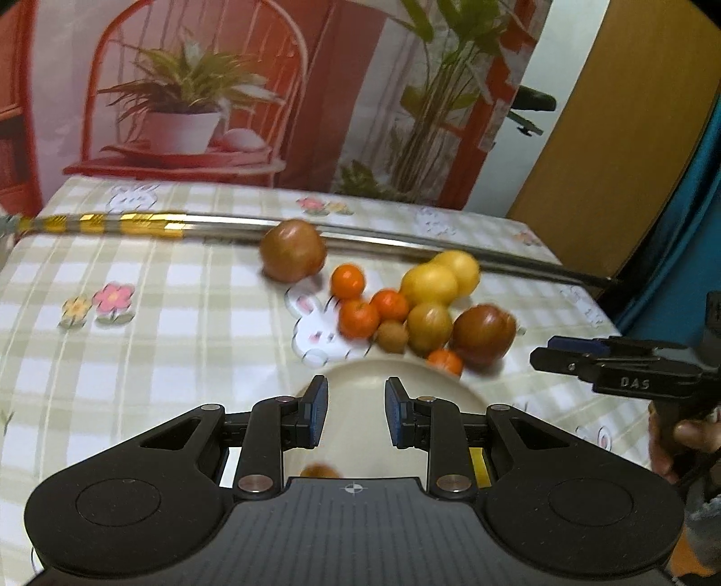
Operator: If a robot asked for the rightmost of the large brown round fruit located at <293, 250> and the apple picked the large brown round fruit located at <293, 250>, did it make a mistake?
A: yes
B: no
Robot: A
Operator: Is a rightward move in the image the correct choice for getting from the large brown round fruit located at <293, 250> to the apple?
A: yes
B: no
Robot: A
